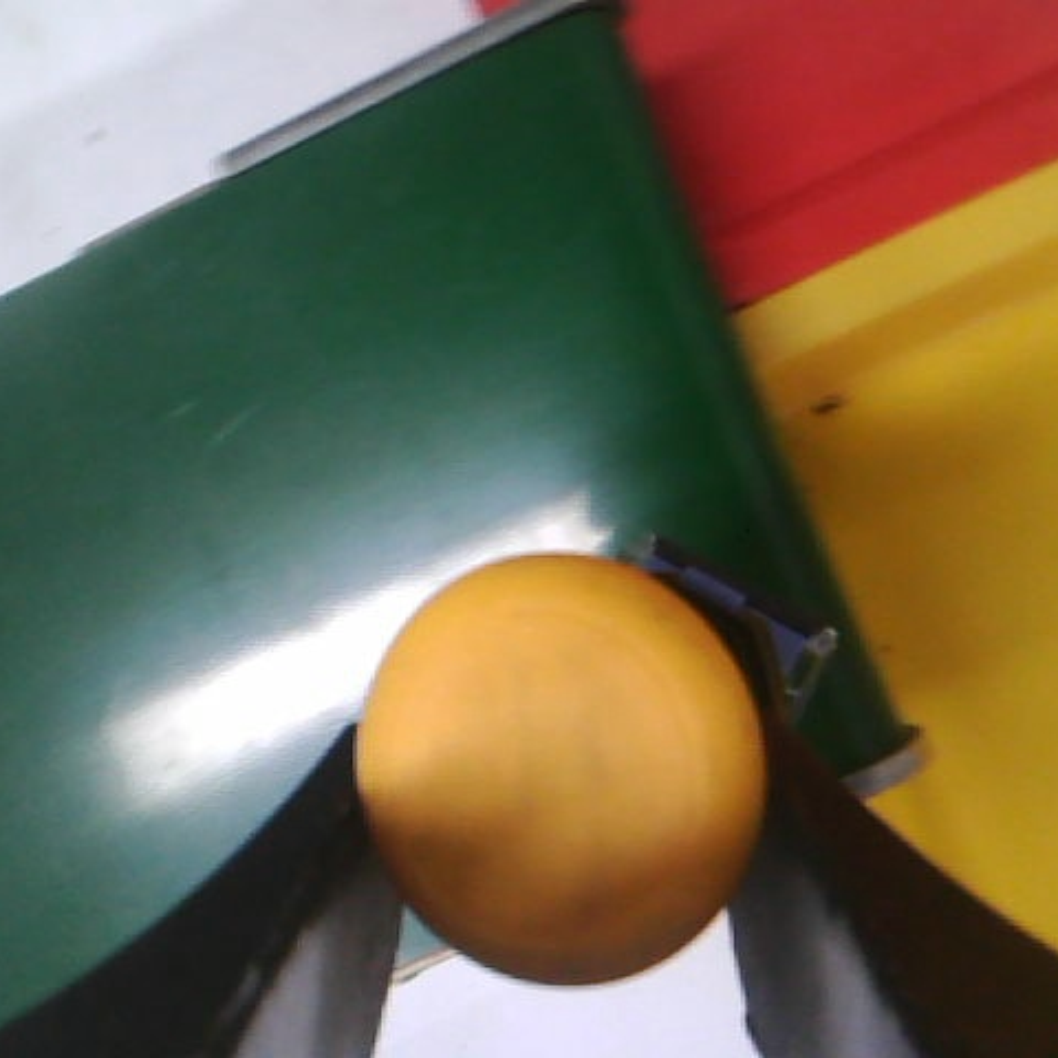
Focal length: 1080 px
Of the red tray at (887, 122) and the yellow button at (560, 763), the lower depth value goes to the yellow button.
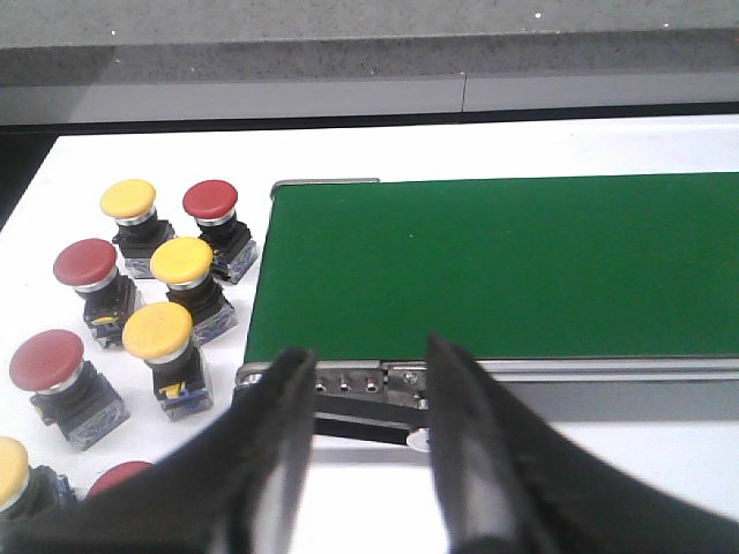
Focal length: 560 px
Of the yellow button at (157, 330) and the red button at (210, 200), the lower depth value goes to the yellow button.
